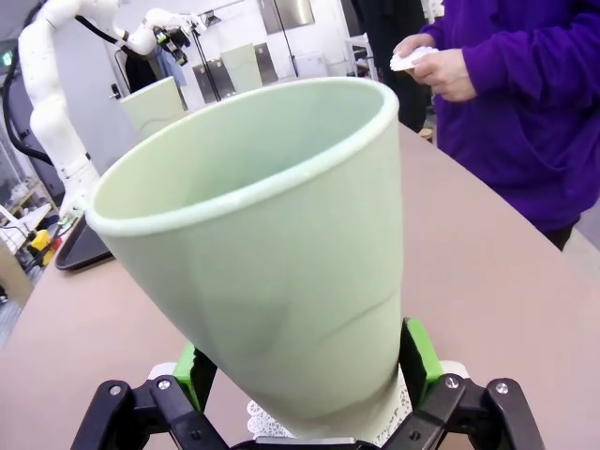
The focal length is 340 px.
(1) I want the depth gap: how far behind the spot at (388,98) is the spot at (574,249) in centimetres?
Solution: 115.1 cm.
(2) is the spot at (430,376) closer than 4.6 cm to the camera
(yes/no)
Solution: No.
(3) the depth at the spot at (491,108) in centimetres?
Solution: 43.8 cm.
